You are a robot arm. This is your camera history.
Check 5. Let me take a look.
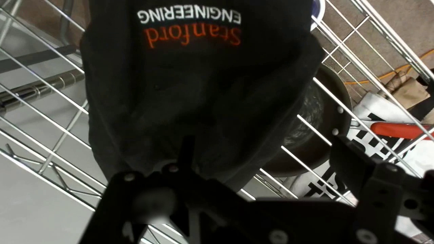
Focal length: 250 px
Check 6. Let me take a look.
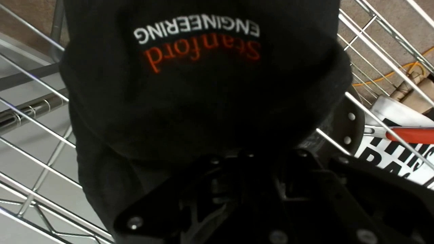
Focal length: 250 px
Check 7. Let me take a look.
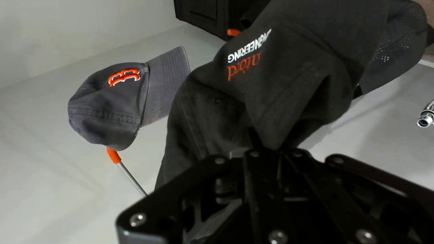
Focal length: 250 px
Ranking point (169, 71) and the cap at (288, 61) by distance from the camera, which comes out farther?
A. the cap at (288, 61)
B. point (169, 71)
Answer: B.
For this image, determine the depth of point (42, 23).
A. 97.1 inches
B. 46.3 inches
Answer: B.
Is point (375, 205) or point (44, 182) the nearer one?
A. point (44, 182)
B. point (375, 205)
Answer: B.
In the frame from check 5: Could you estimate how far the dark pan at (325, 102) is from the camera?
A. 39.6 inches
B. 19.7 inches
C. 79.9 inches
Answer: B.
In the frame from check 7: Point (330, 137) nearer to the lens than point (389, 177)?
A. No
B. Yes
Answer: A.
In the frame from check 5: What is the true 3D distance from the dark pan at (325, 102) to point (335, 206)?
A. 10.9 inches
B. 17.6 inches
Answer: B.
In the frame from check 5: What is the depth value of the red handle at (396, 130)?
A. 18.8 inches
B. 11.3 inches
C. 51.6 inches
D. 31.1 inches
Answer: A.
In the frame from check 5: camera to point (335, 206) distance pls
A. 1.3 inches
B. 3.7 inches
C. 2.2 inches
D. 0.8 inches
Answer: B.
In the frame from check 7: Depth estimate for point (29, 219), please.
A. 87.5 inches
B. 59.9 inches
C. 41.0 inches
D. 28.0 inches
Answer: D.
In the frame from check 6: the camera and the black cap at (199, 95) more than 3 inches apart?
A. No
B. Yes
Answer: B.
